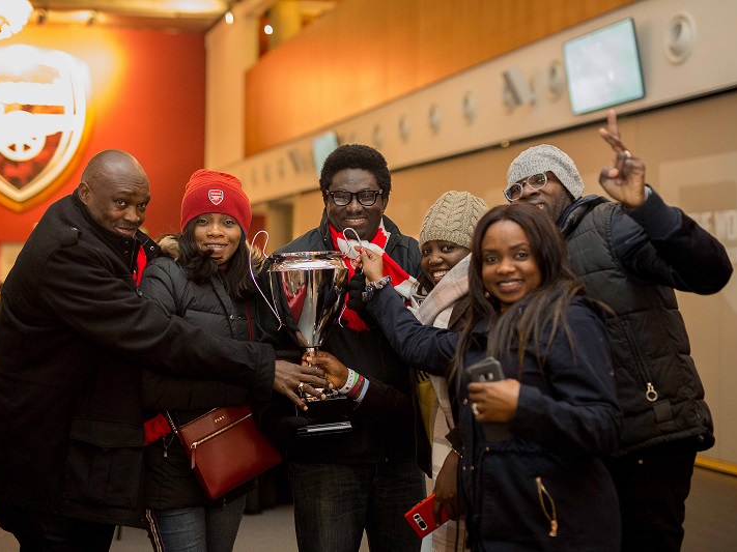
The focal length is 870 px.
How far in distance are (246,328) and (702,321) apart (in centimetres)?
412

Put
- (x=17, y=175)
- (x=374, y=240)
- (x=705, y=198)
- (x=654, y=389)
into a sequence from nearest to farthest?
(x=654, y=389), (x=374, y=240), (x=705, y=198), (x=17, y=175)

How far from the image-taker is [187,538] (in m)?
2.21

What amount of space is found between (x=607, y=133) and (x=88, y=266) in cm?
126

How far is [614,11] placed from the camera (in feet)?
20.4

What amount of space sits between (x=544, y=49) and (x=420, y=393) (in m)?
5.31

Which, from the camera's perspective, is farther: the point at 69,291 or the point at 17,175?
the point at 17,175

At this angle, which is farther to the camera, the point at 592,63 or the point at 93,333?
the point at 592,63

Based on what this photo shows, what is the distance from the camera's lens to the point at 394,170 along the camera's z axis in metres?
9.99

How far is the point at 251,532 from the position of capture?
172 inches

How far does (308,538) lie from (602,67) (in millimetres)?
4866

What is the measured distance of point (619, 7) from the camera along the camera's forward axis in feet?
20.3

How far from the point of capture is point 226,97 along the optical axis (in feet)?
53.9

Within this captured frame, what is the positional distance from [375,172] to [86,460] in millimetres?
1121

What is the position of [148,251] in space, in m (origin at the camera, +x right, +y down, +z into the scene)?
(-0.61, -0.07, 2.42)

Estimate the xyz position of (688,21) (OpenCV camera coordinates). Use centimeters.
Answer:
(204, -163, 562)

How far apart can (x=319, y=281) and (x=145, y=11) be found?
1480 cm

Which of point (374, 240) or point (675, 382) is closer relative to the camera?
point (675, 382)

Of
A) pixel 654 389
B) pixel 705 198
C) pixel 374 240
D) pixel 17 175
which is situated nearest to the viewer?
pixel 654 389

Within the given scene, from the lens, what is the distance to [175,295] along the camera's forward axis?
7.46ft

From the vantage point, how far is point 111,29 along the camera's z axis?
16.8 m

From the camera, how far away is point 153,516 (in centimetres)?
223

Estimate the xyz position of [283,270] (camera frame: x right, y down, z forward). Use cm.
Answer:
(-22, -1, 225)
